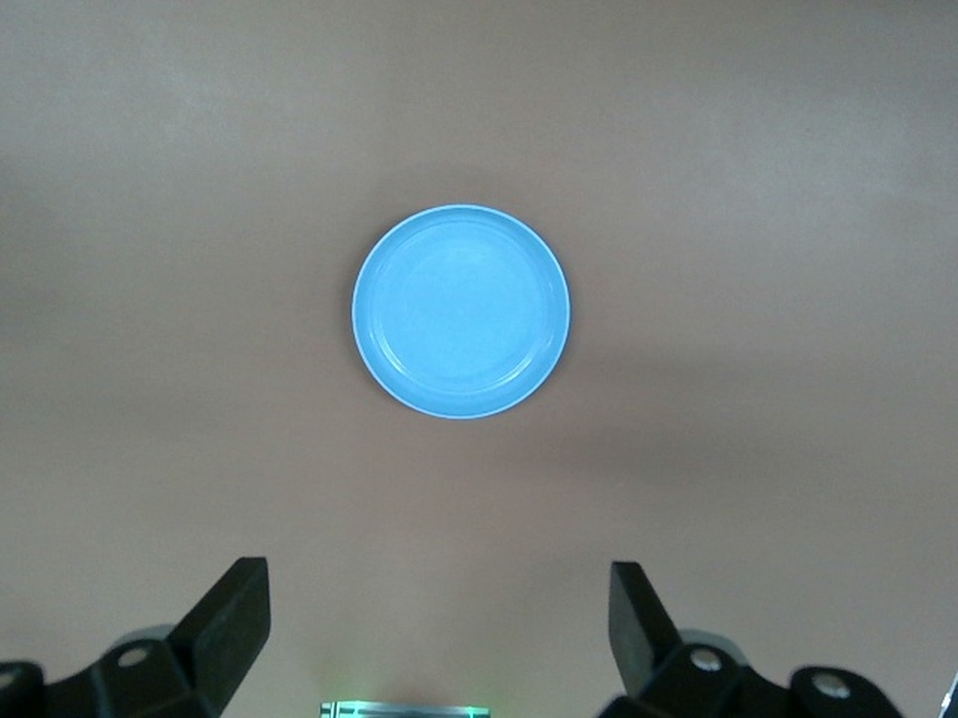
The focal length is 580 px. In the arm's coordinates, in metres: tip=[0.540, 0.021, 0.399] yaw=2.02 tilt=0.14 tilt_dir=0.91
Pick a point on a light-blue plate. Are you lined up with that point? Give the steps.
Light-blue plate: pixel (460, 299)
Where the gripper would land: (440, 326)
Offset right in the image ≈ 0.018 m
Offset up in the image ≈ 0.024 m
Image right, in the arm's axes = (cos(yaw), sin(yaw)) = (cos(2.02), sin(2.02)) = (-0.434, 0.901)
Image up, in the arm's axes = (-sin(yaw), cos(yaw)) = (-0.901, -0.434)
Move = offset right × image right + offset up × image up = 0.018 × (-0.434, 0.901) + 0.024 × (-0.901, -0.434) = (-0.029, 0.006) m
Goal = tip + move = (0.540, 0.021) + (-0.029, 0.006) = (0.511, 0.027) m
Distance to move = √((-0.029)² + 0.006²) = 0.030 m
Lined up (within 0.02 m)? 0.030 ≥ 0.02, so no
